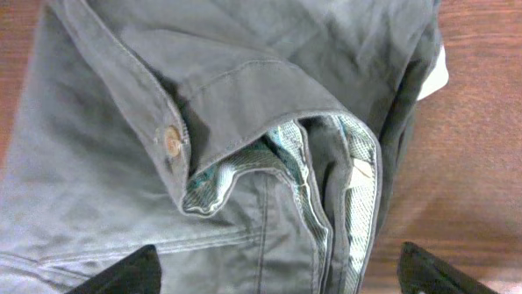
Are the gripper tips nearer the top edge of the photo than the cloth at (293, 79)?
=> No.
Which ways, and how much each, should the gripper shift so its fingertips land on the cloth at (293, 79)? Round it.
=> Move the gripper 1 cm right, 5 cm up and 6 cm forward.
